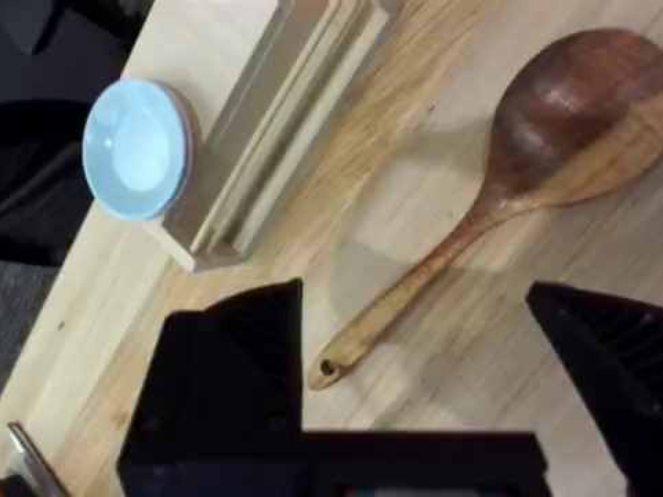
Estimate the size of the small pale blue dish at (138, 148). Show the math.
Physical span ≈ 7.7 cm
Opposite edges: (137, 79), (137, 220)
Span in the image = 220 - 79 = 141 px
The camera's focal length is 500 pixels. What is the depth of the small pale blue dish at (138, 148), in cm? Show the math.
Depth = focal length · physical span / span in the image = 500 · 7.7 / 141 = 27.3 cm
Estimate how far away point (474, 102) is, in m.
0.258
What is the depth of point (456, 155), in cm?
26.5
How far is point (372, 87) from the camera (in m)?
0.284
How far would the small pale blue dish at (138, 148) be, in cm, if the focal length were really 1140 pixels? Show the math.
Depth = focal length · physical span / span in the image = 1140 · 7.7 / 141 = 62.3 cm
